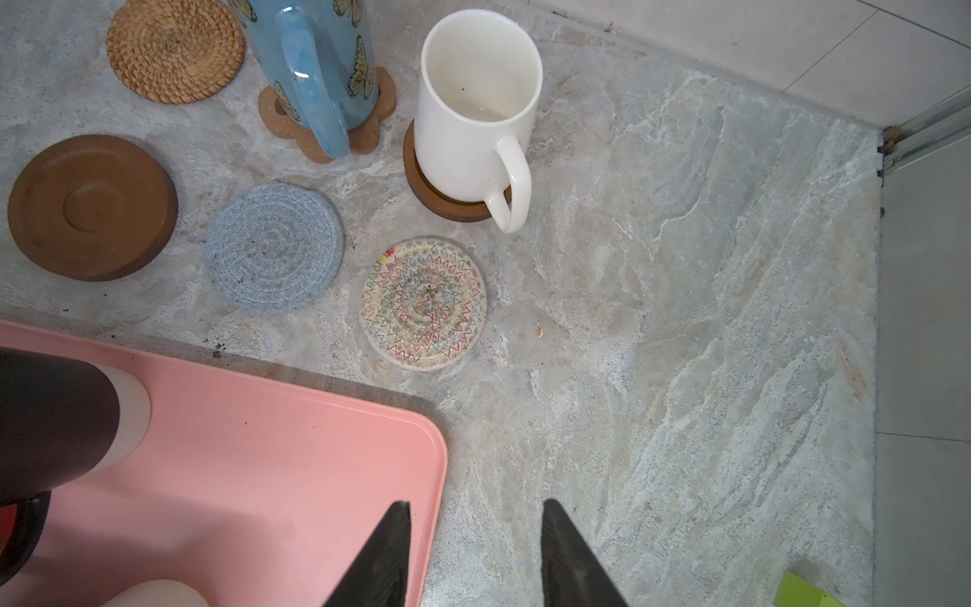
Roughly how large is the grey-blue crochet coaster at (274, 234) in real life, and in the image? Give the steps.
Physical size: about 10.4 cm
Edges: (274, 183), (274, 312)
Apparent size = 312 - 183 = 129 px
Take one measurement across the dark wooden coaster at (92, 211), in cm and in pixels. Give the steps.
Physical size: about 10.9 cm
Edges: (70, 277), (116, 137)
Apparent size = sqrt((116 - 70)^2 + (277 - 137)^2) = 147 px
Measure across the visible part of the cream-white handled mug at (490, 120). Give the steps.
Physical size: about 8.2 cm
Edges: (416, 113), (533, 124)
Apparent size = sqrt((533 - 416)^2 + (124 - 113)^2) = 118 px
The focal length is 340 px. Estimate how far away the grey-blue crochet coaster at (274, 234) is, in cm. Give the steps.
Distance from the camera = focal length * physical size / apparent size = 340 * 10.4 / 129 = 27.4 cm
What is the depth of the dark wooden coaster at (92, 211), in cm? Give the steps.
Distance from the camera = focal length * physical size / apparent size = 340 * 10.9 / 147 = 25.2 cm
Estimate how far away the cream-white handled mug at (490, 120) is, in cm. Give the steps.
Distance from the camera = focal length * physical size / apparent size = 340 * 8.2 / 118 = 23.6 cm
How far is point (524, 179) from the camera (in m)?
0.23
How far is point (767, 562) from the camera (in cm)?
29.5
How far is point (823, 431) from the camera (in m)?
0.32
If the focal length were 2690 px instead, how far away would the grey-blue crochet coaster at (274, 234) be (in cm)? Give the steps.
Distance from the camera = focal length * physical size / apparent size = 2690 * 10.4 / 129 = 216.9 cm
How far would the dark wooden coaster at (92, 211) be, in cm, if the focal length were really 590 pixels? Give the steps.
Distance from the camera = focal length * physical size / apparent size = 590 * 10.9 / 147 = 43.7 cm
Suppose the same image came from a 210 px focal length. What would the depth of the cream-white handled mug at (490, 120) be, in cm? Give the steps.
Distance from the camera = focal length * physical size / apparent size = 210 * 8.2 / 118 = 14.6 cm
